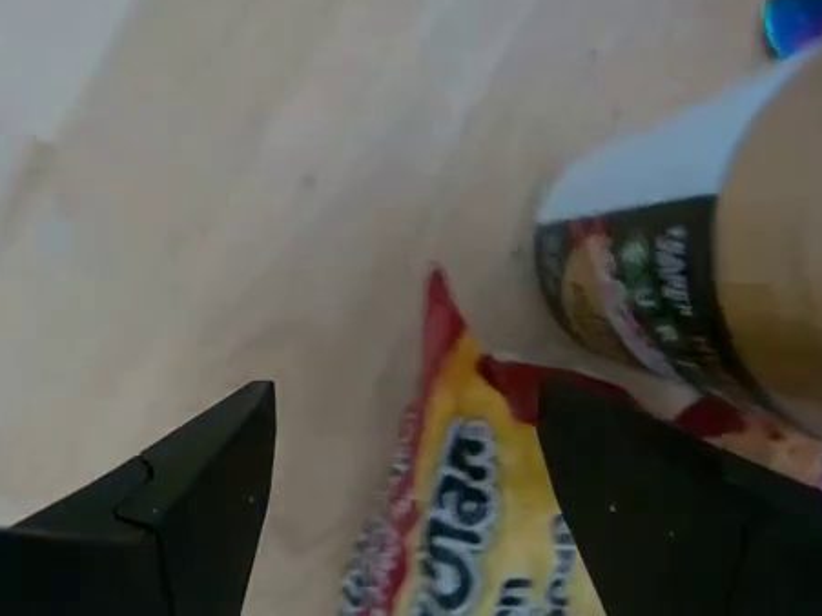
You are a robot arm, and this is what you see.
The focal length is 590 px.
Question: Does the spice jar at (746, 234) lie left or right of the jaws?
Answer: right

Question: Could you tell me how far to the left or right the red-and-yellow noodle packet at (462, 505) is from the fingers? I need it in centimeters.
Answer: right by 1.5 centimeters

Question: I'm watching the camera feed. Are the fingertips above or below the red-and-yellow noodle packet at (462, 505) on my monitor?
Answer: above

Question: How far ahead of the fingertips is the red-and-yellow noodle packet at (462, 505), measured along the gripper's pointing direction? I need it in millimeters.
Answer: 9 millimeters

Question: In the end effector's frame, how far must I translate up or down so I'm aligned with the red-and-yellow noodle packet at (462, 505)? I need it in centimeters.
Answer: down by 3.3 centimeters

